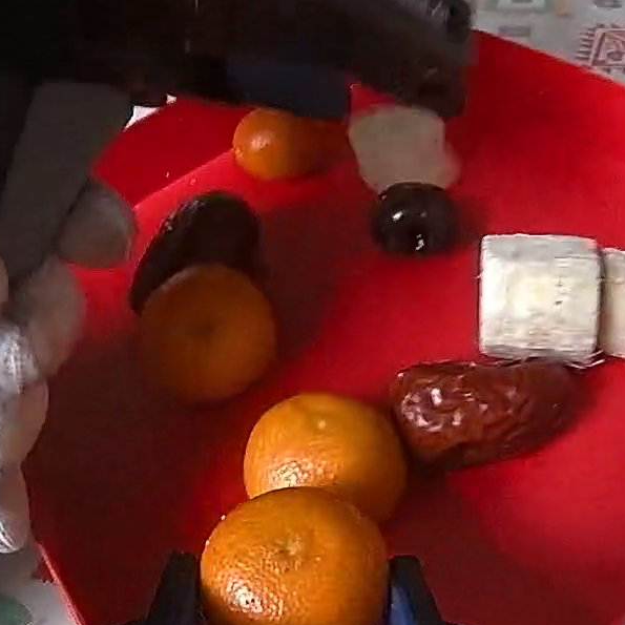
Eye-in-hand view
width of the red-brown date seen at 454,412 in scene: 2 centimeters
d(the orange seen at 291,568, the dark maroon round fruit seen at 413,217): 12 centimeters
